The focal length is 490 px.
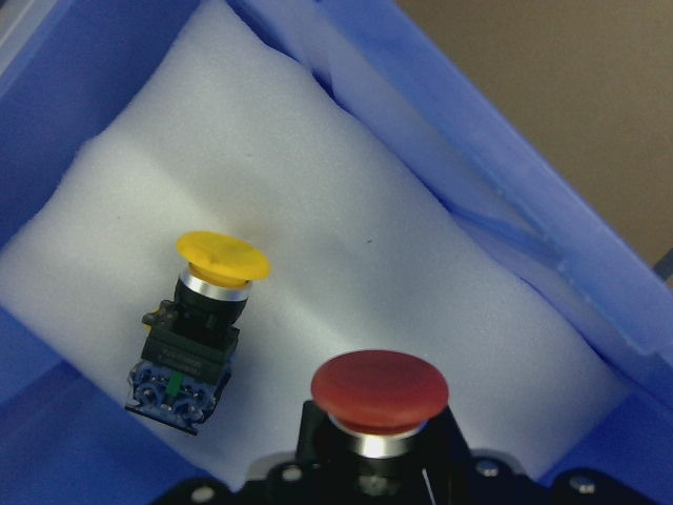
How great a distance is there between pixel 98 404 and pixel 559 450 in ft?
0.712

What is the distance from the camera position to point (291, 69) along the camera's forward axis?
20.5 centimetres

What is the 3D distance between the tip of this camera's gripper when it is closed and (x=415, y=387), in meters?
0.032

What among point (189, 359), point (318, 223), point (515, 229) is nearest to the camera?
point (515, 229)

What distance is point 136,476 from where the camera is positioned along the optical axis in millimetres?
210

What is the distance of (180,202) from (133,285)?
0.147ft

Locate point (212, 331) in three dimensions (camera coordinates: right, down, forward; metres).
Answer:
(-0.051, 0.032, 0.198)

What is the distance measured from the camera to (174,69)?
20.7cm

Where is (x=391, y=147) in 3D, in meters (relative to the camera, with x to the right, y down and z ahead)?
(0.022, -0.044, 0.206)

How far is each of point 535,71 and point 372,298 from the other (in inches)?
5.08

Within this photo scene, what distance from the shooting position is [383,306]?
22.2 centimetres

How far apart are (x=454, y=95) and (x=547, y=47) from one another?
15.5 cm

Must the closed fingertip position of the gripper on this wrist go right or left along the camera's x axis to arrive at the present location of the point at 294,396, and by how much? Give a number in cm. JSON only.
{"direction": "left", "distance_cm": 3.2}

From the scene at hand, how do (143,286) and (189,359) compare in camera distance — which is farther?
(143,286)

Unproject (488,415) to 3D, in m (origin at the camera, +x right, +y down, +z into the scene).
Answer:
(0.070, 0.076, 0.229)

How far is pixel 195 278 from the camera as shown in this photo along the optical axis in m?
0.189

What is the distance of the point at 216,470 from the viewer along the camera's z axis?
0.783 feet

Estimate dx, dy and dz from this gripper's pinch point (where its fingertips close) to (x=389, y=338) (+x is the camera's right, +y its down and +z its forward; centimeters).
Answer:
(1.2, -1.8, 6.5)

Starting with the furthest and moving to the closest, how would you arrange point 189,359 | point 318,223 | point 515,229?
point 318,223 → point 189,359 → point 515,229

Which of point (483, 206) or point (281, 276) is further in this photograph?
point (281, 276)

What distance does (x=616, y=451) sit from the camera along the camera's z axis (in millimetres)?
214

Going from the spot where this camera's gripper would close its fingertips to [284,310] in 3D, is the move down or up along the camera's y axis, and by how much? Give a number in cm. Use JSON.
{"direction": "up", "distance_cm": 3.1}

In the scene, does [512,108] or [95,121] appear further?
[512,108]

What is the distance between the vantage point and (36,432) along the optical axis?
0.628 feet

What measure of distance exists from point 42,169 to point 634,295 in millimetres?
220

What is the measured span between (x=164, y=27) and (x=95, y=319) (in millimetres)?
133

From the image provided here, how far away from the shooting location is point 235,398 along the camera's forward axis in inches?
9.13
